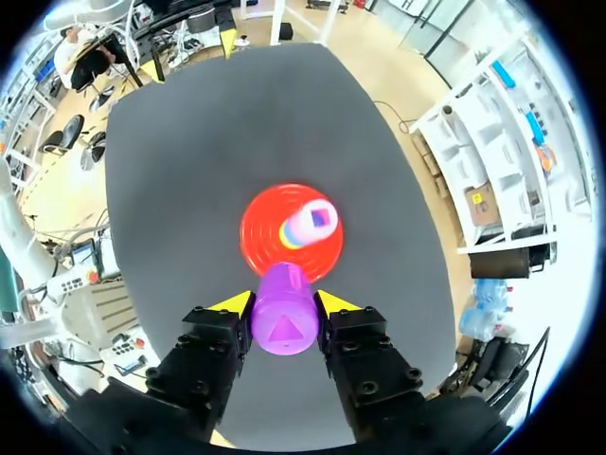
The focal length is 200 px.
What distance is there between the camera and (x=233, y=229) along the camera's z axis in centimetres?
32.8

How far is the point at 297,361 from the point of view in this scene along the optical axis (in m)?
0.303

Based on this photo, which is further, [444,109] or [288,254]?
[444,109]

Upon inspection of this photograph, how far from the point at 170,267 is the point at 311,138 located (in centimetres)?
36.2

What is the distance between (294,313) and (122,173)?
0.457 m

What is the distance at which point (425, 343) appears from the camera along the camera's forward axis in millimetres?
342

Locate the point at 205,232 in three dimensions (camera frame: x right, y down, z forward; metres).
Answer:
(-0.146, 0.020, 0.321)

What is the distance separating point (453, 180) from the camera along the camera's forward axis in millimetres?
1085

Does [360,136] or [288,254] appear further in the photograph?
[360,136]

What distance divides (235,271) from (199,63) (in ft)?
1.773

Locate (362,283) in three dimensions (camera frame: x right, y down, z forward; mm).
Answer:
(131, 116, 343)

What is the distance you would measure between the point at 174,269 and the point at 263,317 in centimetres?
30.5

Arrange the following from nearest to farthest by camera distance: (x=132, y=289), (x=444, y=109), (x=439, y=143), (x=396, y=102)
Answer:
(x=132, y=289) < (x=444, y=109) < (x=439, y=143) < (x=396, y=102)

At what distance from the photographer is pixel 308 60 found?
0.422 meters

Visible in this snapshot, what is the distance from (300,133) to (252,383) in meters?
0.502

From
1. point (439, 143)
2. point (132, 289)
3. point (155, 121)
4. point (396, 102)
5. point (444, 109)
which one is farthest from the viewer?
point (396, 102)

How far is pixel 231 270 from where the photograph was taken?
317mm

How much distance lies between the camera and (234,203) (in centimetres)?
33.5

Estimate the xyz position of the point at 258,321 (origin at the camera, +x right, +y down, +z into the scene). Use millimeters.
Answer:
(-13, 40, 72)

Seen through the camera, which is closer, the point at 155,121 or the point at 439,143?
the point at 155,121

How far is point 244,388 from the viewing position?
0.279 meters

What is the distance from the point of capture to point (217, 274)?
1.024 ft

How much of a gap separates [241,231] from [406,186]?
1.175ft
